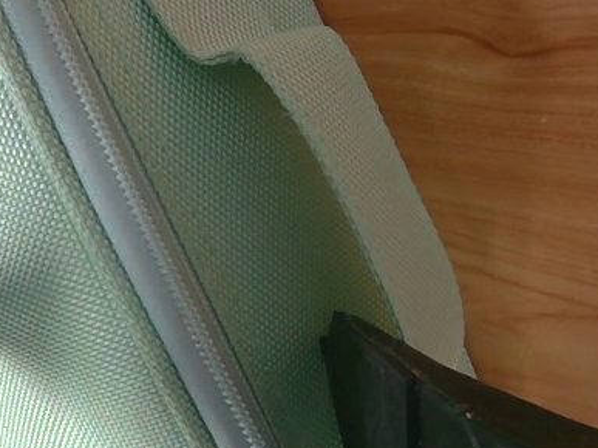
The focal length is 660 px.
the zipper near 127,217 distance from the spot at 462,28 - 9.5 cm
the spot at 23,439 depth (from camera) - 15.3 cm
Euclidean distance the carry strap near 343,170 to the lid near 19,263 - 6.8 cm
sensor-to-carry strap near 343,170 distance - 13.5 cm
how much farther the spot at 487,85 is than the lid near 19,263 - 4.1 cm
